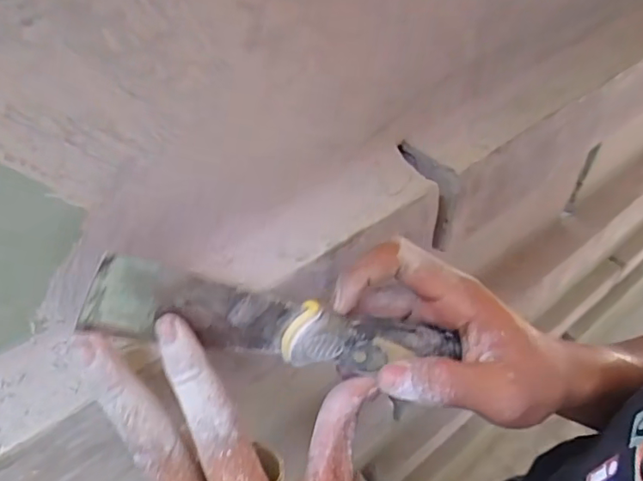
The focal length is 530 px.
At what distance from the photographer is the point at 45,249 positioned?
212 mm

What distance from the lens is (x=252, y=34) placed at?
0.214 metres

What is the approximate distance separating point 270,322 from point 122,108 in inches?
4.23

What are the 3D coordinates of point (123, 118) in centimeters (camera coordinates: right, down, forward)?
(-7.4, -4.6, 20.0)

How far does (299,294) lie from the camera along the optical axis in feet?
0.923

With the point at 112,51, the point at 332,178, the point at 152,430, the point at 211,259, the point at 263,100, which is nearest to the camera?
the point at 112,51

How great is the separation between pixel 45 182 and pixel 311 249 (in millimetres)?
129

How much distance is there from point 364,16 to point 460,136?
116 millimetres

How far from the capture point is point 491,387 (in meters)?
0.245

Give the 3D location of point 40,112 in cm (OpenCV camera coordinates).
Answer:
(-9.4, -4.3, 17.9)

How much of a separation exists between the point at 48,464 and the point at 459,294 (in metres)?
0.201

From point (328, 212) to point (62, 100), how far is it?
5.79 inches

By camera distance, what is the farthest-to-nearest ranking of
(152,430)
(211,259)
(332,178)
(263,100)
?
(332,178)
(211,259)
(263,100)
(152,430)

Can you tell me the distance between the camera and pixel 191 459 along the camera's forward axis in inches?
8.26

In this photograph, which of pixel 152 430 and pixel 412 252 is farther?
pixel 412 252

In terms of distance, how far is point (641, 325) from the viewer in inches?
75.52

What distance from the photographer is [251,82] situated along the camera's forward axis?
0.745 ft

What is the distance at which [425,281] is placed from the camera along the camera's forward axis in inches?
10.31

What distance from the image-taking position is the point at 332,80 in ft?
0.852

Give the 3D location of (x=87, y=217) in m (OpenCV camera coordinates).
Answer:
(-0.094, -0.009, 0.215)

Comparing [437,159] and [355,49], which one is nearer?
[355,49]

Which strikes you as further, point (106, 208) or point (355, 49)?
point (355, 49)

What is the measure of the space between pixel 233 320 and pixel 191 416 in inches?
1.68
